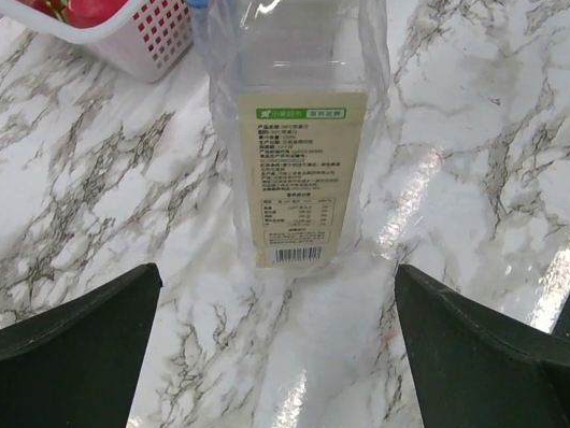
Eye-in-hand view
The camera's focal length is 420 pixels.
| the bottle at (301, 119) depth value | 17.3 cm. |
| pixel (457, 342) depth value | 9.4 cm. |
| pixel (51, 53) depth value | 50.7 cm. |
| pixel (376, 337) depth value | 30.2 cm. |
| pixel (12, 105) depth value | 48.3 cm. |
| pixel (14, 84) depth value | 49.7 cm. |
